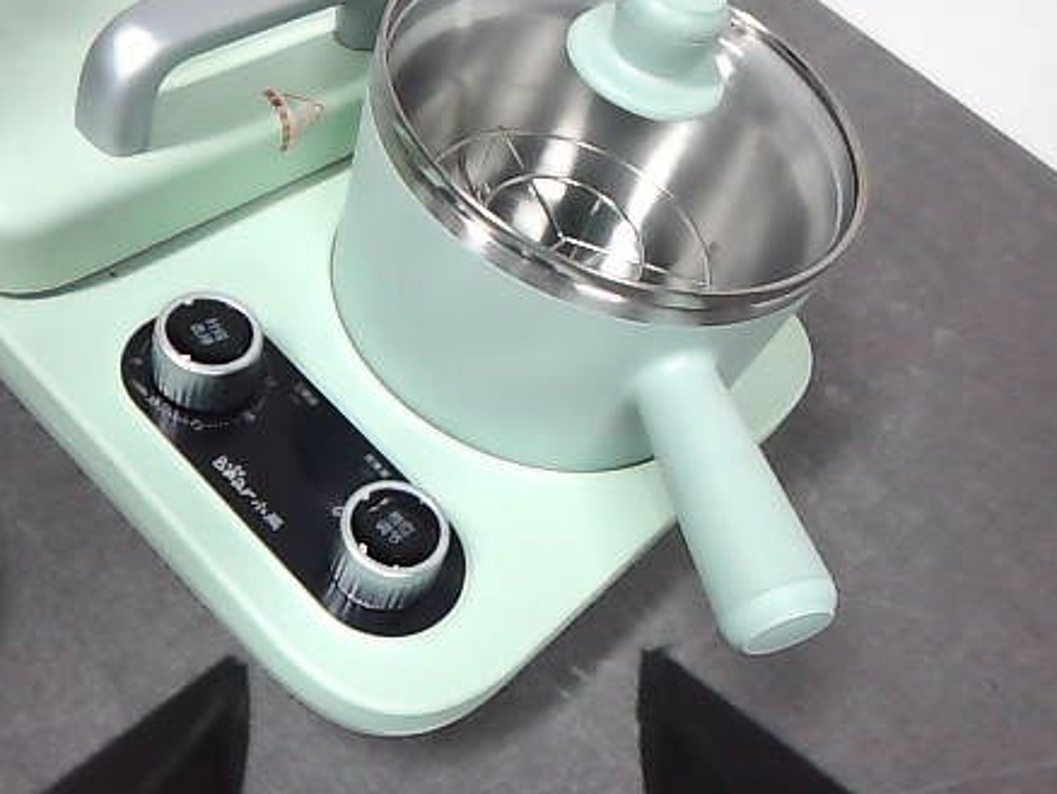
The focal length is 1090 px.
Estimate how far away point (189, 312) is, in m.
0.336
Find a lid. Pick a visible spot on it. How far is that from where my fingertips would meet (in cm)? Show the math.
Where the fingertips would meet: at (450, 692), depth ≈ 12.3 cm
Lid: at (606, 66), depth ≈ 30.9 cm
Ahead = object depth - fingertip depth = 30.9 - 12.3 = 18.6 cm
Right of the fingertips ≈ 4.6 cm
Down from the fingertips ≈ -13.3 cm
Straight-line distance = √(ahead² + right² + down²) = √(18.6² + 4.6² + (-13.3)²) = 23.3 cm
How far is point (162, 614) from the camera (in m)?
0.360
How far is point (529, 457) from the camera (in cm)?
35.7
